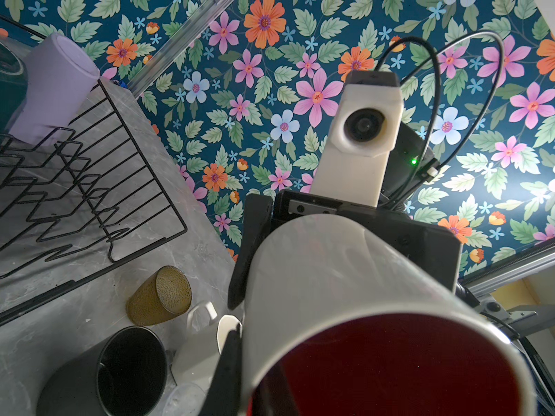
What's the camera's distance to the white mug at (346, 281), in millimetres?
~70 mm.

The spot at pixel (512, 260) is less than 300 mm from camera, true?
No.

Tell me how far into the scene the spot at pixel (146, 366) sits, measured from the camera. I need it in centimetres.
~25.5 cm.

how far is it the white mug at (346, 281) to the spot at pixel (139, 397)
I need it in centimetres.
~29.8 cm.

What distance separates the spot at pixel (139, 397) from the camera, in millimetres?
~238 mm.

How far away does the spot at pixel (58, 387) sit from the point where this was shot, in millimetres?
~201 mm.

